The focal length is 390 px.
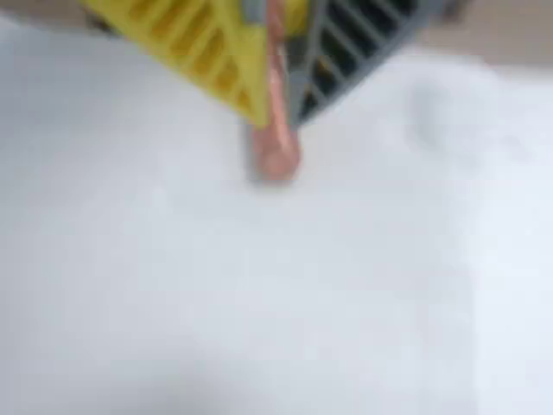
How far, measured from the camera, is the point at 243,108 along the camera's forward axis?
0.333 ft

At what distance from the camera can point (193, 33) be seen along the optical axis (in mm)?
84

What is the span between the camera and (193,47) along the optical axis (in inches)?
3.27

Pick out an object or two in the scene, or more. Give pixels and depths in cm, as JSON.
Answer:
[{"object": "copper bolt", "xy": [276, 130], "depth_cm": 14.1}]

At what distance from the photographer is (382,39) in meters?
0.074

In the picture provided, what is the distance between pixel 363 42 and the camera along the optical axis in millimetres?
77

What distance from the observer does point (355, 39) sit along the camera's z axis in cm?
7.7

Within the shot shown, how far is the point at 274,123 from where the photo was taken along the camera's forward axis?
139mm
